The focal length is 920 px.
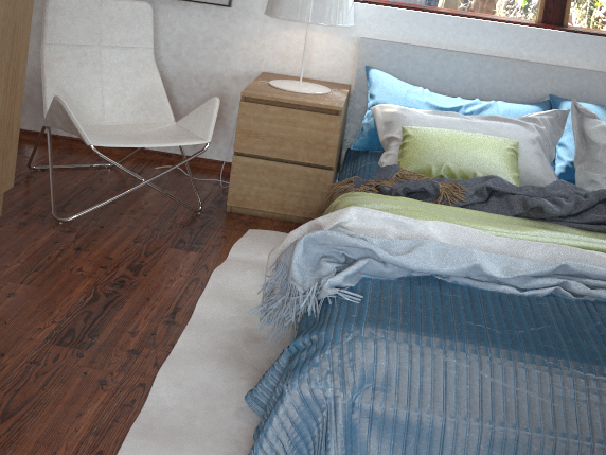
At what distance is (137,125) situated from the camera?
13.1ft

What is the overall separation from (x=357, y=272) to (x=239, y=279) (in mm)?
781

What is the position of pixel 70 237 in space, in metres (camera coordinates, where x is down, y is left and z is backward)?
(0.03, 0.85, -3.47)

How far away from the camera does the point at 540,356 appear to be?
2305 millimetres

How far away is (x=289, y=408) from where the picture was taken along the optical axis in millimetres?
2189

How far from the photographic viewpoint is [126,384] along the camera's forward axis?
8.36ft

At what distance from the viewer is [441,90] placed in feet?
14.2

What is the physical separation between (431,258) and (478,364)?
1.40ft

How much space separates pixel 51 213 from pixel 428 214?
1.55 m

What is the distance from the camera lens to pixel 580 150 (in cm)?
385

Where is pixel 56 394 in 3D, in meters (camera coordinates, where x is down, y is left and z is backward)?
(0.40, 0.61, -2.46)

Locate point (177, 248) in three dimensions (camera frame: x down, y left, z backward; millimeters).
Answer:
(71, 460, -3508)

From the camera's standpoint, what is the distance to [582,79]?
423cm

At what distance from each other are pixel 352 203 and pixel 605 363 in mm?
961

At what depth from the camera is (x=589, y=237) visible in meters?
3.04

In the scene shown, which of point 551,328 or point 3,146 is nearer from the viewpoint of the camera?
point 551,328

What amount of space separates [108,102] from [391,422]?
228 cm

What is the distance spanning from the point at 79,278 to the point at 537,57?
2333mm

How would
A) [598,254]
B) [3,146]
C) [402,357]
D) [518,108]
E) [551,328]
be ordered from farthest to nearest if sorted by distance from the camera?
1. [518,108]
2. [3,146]
3. [598,254]
4. [551,328]
5. [402,357]

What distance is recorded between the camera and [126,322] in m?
2.88

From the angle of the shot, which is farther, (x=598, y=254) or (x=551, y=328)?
(x=598, y=254)

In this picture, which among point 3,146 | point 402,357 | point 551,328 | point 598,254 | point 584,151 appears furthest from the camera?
point 584,151

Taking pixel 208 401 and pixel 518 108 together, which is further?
pixel 518 108
